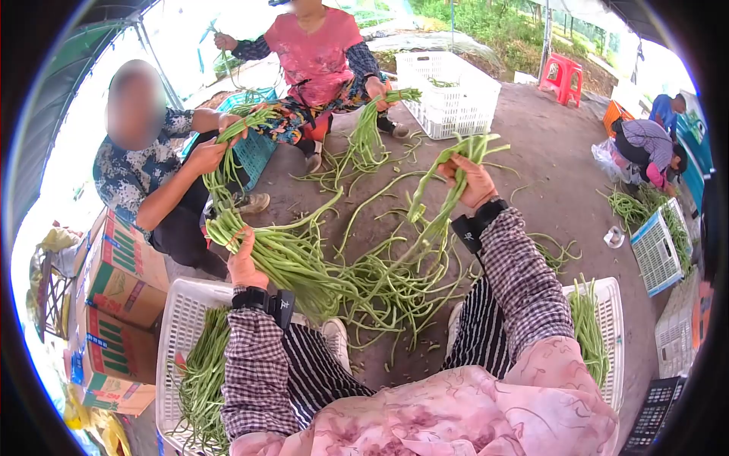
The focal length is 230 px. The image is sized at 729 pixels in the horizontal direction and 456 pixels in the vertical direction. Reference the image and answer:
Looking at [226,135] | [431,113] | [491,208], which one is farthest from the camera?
[431,113]

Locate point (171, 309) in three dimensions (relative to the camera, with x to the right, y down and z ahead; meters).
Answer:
(-0.616, 0.253, 0.522)

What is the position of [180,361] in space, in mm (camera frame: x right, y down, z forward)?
(-616, 441, 500)

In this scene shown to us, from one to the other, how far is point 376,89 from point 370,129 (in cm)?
17.6

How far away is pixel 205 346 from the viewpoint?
55.1 cm

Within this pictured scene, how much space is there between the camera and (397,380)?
0.621 m

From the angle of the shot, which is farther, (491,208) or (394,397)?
(491,208)

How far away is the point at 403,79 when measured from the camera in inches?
47.83

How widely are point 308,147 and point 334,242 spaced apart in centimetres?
51.8

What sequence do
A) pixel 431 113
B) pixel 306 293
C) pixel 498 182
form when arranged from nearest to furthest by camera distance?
pixel 306 293 < pixel 498 182 < pixel 431 113

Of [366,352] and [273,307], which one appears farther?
[366,352]

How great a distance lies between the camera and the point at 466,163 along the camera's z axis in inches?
14.76

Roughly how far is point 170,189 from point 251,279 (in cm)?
45.5

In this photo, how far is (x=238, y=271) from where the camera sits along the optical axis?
33.8 cm

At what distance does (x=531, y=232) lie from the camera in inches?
29.19

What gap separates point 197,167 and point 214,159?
58 mm

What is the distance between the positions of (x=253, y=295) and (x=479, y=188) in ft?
1.490

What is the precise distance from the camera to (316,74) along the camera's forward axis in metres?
0.885

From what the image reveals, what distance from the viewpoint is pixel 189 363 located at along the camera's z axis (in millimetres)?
509

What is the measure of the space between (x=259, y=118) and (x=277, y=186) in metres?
0.567

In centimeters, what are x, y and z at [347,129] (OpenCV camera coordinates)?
(-9.7, -57.4, 125.4)

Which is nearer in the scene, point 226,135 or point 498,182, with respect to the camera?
point 226,135

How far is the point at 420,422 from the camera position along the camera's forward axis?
19.6 centimetres
